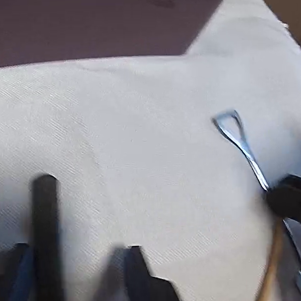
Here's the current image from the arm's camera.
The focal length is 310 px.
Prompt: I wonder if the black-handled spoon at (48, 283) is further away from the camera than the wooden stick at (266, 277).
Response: no

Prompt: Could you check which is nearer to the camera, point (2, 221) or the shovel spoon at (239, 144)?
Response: point (2, 221)

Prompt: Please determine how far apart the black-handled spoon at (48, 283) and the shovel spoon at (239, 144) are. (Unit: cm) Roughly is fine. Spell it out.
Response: fourteen centimetres

